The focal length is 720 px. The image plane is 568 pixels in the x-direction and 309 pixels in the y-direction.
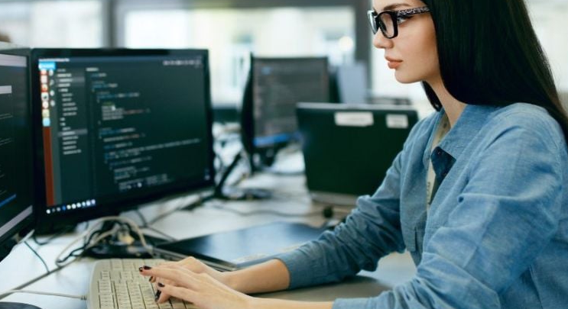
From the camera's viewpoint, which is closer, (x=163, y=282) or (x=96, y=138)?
(x=163, y=282)

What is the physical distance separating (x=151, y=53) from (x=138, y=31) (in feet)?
10.9

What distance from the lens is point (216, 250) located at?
1.45m

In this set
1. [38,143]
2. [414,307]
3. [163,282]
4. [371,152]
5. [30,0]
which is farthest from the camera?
[30,0]

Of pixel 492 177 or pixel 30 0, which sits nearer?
pixel 492 177

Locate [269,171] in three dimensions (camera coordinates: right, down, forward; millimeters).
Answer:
(-57, 65, 2794)

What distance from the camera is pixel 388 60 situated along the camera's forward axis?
3.76 feet

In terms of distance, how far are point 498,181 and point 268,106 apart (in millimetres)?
1679

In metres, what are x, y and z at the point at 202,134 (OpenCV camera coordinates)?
(-0.21, -0.05, 1.80)

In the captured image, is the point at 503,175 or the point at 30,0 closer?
the point at 503,175

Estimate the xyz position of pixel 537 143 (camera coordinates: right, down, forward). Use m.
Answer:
(0.33, -0.01, 0.95)

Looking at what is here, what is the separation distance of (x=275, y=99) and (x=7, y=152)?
5.10ft

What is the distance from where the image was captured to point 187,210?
2052 millimetres

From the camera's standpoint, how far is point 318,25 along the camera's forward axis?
459 cm

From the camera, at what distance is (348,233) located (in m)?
1.34

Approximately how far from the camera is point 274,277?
4.03 feet

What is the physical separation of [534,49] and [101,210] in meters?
0.89

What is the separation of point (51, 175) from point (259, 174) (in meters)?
1.49

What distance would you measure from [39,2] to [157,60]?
3.55 m

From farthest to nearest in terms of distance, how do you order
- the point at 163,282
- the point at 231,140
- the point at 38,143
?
the point at 231,140, the point at 38,143, the point at 163,282

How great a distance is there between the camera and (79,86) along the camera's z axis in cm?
140

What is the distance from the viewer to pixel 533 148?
0.94m

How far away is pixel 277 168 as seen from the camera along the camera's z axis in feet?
9.58
